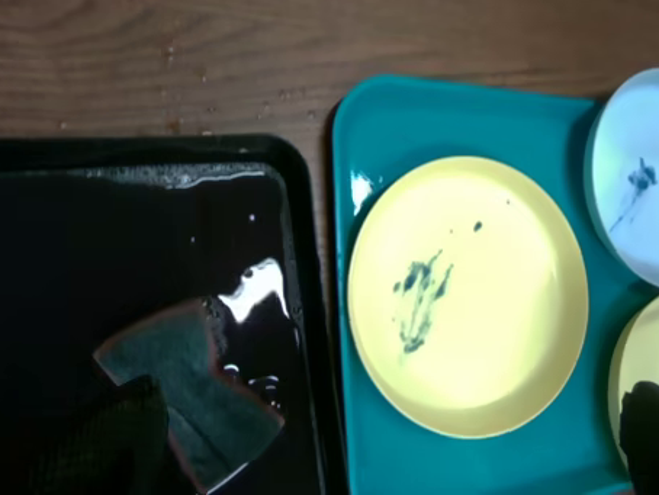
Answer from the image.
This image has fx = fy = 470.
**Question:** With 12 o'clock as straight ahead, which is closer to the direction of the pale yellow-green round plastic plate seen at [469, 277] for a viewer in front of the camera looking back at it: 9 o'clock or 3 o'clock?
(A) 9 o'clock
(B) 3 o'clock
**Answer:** (A)

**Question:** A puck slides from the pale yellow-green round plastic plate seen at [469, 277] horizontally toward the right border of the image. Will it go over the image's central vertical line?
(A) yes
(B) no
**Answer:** (B)

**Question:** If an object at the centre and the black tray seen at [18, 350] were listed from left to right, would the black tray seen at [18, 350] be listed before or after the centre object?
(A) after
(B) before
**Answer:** (B)

